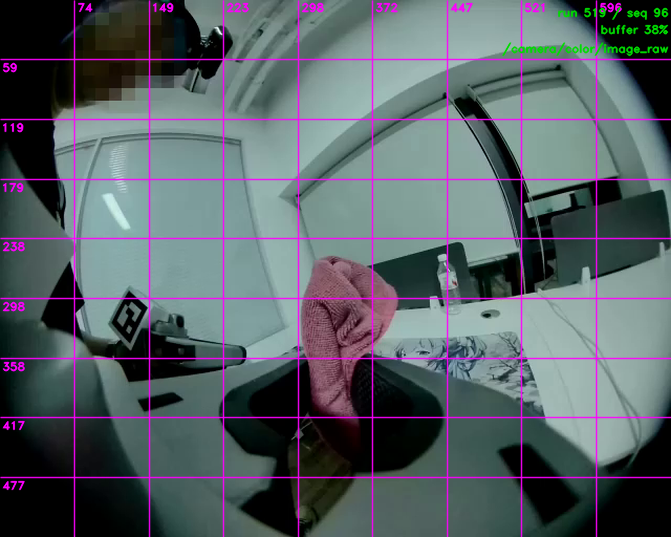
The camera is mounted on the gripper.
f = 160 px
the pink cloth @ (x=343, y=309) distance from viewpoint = 88 mm.
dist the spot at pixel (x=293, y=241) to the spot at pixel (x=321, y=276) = 1219 mm.
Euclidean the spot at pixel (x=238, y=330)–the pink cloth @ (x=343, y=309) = 1030 mm.
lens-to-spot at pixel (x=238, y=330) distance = 853 mm.
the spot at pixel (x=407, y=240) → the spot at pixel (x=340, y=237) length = 469 mm.
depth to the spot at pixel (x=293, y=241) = 1245 mm.
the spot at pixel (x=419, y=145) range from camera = 655 mm.
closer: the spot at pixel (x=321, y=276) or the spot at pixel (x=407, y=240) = The spot at pixel (x=321, y=276).
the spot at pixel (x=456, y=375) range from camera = 254 mm.
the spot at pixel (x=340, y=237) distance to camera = 1111 mm.
